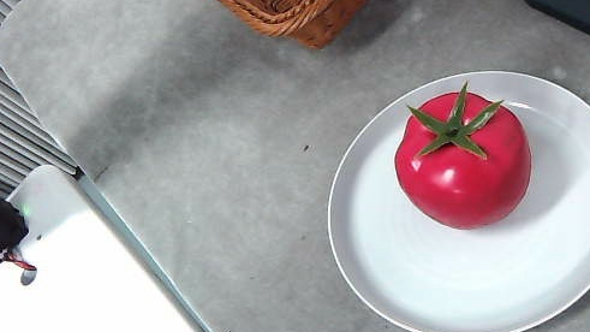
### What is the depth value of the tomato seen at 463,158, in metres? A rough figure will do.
~0.30 m

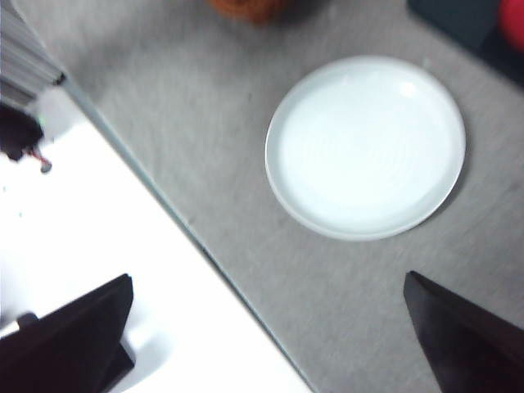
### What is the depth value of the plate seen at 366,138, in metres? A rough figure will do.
~0.37 m

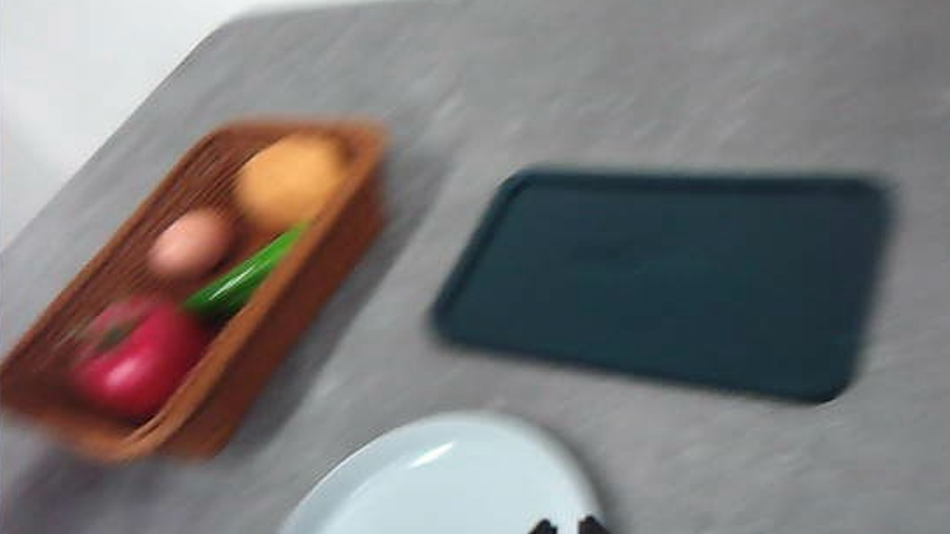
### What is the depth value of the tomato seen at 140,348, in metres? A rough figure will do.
~0.50 m

